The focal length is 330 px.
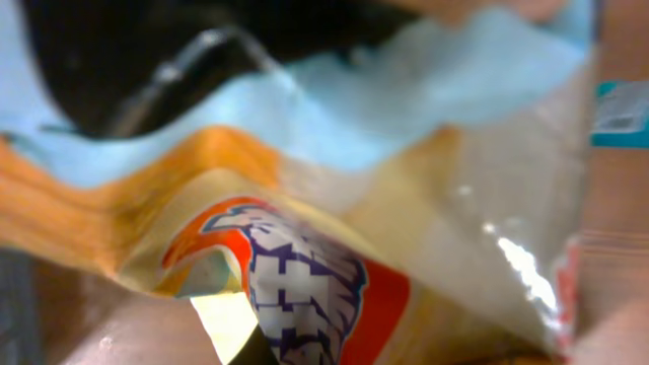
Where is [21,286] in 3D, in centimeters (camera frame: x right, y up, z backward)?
(-29.1, -9.9, -31.3)

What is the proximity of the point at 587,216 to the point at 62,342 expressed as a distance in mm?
593

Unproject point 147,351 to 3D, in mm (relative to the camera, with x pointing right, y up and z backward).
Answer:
(-187, -177, -343)

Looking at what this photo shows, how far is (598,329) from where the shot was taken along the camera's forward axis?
414 millimetres

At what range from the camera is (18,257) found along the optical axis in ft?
1.02

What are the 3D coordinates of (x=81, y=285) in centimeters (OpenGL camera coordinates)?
(-24.4, -10.2, -32.6)

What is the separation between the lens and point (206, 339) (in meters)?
0.35

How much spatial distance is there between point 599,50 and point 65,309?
0.62 m

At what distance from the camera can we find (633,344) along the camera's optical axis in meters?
0.42

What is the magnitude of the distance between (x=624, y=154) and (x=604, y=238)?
0.10 m

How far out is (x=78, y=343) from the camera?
13.12 inches

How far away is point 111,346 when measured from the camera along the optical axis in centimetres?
33.8

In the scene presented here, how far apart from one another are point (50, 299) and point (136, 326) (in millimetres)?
86

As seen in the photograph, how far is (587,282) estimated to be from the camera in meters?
0.40

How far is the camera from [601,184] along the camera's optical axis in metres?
0.38

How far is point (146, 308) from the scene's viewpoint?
0.34m
